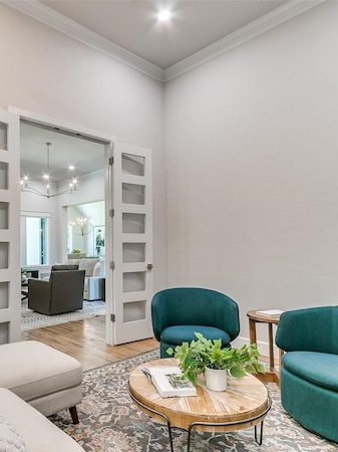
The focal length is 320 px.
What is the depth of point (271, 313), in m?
2.983
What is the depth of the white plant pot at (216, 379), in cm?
172.8
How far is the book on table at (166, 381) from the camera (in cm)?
175.5
